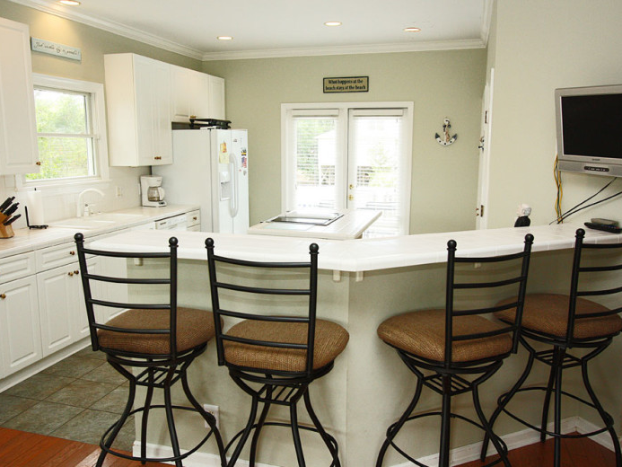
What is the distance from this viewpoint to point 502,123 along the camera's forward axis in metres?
2.99

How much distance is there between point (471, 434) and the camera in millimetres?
2539

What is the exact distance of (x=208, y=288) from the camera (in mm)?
2321

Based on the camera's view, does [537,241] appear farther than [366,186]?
No

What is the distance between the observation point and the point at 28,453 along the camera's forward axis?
2594 millimetres

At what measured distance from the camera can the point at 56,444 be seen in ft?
8.80

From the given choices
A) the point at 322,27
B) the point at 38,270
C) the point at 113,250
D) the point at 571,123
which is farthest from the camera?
the point at 322,27

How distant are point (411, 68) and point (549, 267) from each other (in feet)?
12.9

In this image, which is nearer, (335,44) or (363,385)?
(363,385)

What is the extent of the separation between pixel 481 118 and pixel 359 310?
4248 mm

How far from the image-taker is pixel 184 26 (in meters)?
4.97

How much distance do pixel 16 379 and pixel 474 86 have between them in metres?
5.18

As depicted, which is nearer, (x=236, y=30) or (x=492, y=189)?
(x=492, y=189)

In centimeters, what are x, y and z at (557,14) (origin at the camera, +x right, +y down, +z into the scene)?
(129, -114, 276)

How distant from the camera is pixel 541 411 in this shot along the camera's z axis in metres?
2.72

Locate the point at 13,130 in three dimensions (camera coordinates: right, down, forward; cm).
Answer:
(-206, -71, 351)

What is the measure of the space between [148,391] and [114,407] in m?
0.94

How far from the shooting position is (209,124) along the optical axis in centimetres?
551

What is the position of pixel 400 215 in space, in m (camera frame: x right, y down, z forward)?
(1.08, -0.22, 6.27)

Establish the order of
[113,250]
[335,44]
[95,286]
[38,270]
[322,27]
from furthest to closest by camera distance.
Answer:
[335,44], [322,27], [95,286], [38,270], [113,250]

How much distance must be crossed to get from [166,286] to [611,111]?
2.23 meters

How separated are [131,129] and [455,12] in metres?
3.09

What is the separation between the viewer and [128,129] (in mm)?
4836
